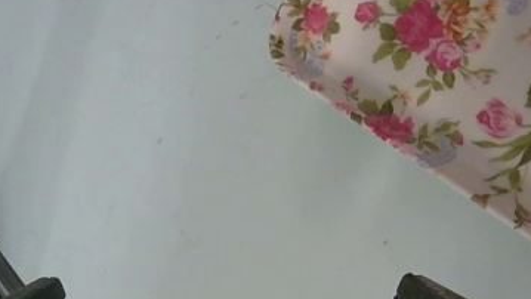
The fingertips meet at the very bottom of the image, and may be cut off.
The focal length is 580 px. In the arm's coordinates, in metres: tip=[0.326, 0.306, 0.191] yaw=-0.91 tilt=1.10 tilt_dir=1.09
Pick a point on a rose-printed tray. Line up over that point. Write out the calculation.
Rose-printed tray: pixel (466, 11)
Where the gripper would land: (454, 269)
Gap right in the picture ≈ 0.013 m
Gap up in the picture ≈ 0.123 m
Picture right, in the arm's axes = (cos(yaw), sin(yaw)) = (cos(-0.91), sin(-0.91)) = (0.614, -0.790)
Picture up, in the arm's axes = (-sin(yaw), cos(yaw)) = (0.790, 0.614)
Move = gap right · picture right + gap up · picture up = 0.013 · (0.614, -0.790) + 0.123 · (0.790, 0.614) = (0.105, 0.065) m
Target = tip + move = (0.326, 0.306) + (0.105, 0.065) = (0.431, 0.371) m
Length of the move = √(0.105² + 0.065²) = 0.123 m
Lined up before the move (within 0.02 m)? 0.123 ≥ 0.02, so no
